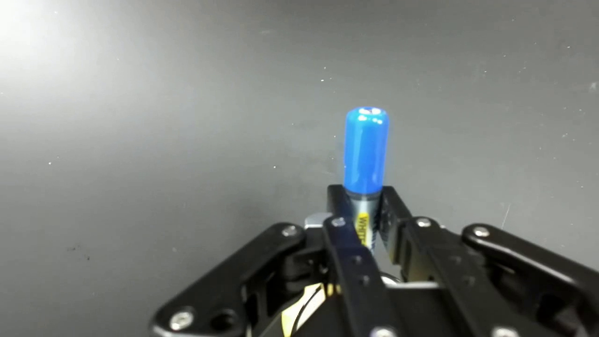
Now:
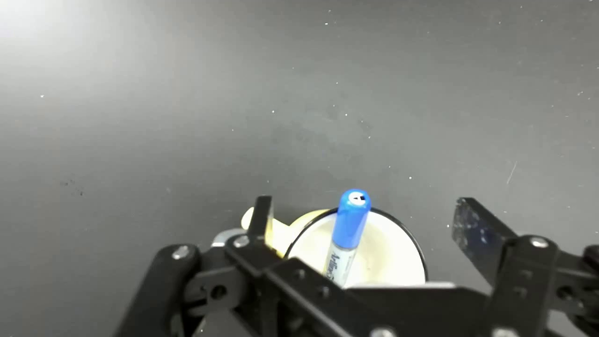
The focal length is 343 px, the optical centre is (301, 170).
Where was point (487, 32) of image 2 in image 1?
[474, 82]
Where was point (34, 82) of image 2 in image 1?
[41, 150]
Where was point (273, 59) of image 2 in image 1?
[273, 116]
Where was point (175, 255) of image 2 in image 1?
on the gripper
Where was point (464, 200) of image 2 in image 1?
moved
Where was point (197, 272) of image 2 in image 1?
on the gripper
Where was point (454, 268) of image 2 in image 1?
hidden
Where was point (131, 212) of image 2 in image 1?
[138, 274]
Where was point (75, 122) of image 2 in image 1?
[81, 187]
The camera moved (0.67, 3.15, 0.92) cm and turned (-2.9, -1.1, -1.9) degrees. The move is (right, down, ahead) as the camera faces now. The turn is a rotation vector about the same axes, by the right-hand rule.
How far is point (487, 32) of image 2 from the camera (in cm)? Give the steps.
In image 1: (474, 82)
Lens distortion: small
With the camera's turn undone = (474, 82) rotated by (2.9, 1.1, 1.9) degrees = (488, 68)
Disparity in y = 68 - 32 = 36 px
Pixels from centre = 68 - 170 = -102 px
Depth = (focal length · move down - pixels from centre · move ahead) / disparity = (343 · 3.15 - (-102) · 0.92) / 36 = (1080.45 - (-93.84)) / 36 = 1174.29 / 36 = 32.6 cm
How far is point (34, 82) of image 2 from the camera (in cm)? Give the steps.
In image 1: (41, 150)
Lens distortion: small
With the camera's turn undone = (41, 150) rotated by (2.9, 1.1, 1.9) degrees = (51, 124)
Disparity in y = 124 - 82 = 42 px
Pixels from centre = 124 - 170 = -46 px
Depth = (focal length · move down - pixels from centre · move ahead) / disparity = (343 · 3.15 - (-46) · 0.92) / 42 = (1080.45 - (-42.32)) / 42 = 1122.77 / 42 = 26.7 cm
